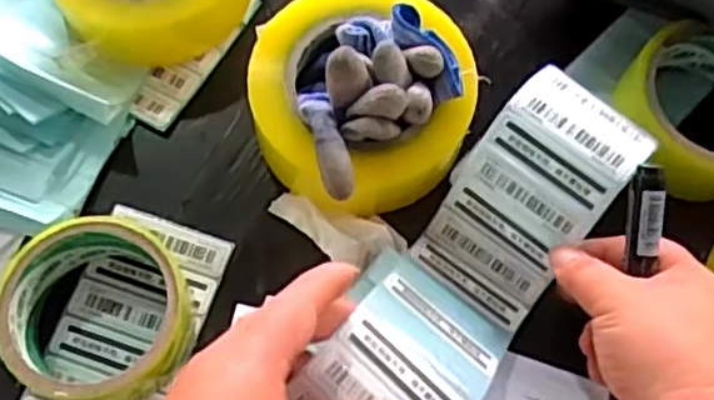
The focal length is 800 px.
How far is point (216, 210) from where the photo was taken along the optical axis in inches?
18.06

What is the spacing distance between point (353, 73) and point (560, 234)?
13.5 cm

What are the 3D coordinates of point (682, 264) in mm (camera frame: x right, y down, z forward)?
(155, 31, 377)

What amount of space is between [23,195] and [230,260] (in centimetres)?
11.8

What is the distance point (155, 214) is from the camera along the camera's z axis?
452mm

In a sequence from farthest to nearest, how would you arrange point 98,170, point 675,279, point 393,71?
point 98,170 → point 393,71 → point 675,279

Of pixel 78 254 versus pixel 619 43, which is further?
pixel 619 43

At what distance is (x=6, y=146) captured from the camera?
0.446 m

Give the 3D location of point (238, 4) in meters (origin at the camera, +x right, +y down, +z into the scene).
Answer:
(-0.074, -0.121, 0.493)

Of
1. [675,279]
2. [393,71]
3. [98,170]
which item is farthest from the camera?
[98,170]

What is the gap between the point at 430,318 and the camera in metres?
0.399

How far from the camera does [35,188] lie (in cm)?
44.0

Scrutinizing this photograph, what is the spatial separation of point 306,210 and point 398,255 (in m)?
0.057

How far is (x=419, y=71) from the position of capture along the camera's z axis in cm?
41.8

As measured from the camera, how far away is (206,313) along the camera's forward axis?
0.438 m

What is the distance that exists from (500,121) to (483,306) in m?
0.100

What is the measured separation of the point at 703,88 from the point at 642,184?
0.158 metres

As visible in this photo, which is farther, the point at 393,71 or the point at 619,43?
the point at 619,43

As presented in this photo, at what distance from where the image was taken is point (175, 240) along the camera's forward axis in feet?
1.465

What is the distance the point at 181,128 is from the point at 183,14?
67mm

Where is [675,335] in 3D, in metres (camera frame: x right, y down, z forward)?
(0.134, 0.057, 0.334)

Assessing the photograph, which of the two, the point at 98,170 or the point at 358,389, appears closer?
the point at 358,389

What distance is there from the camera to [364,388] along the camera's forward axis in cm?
36.1
